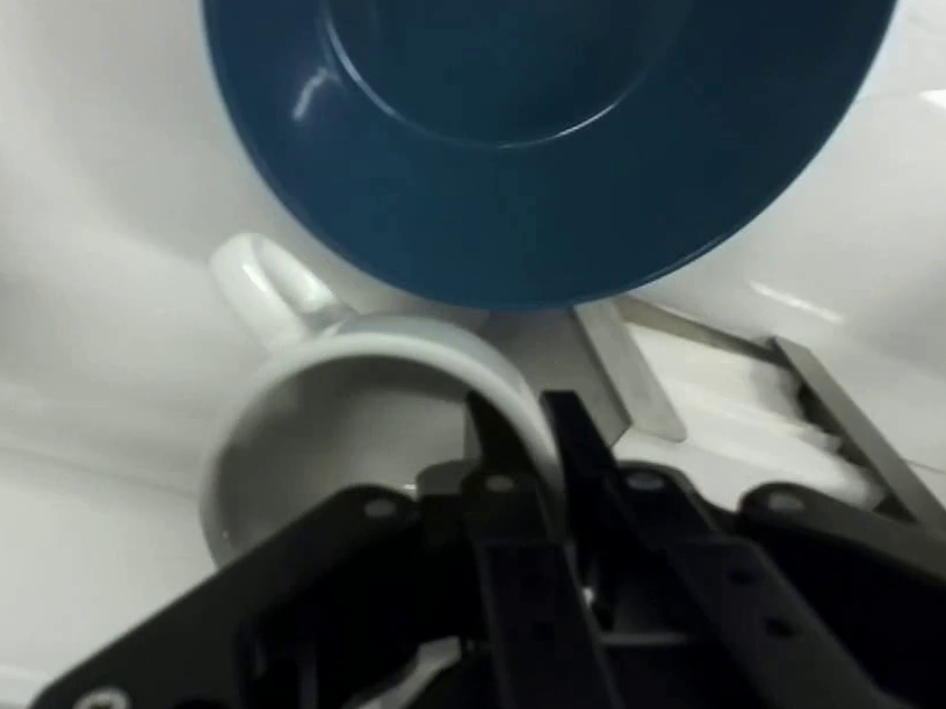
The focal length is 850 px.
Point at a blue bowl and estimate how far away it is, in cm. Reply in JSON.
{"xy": [536, 93], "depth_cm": 28.9}
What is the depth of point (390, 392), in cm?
18.1
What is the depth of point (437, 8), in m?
0.270
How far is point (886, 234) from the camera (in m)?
0.336
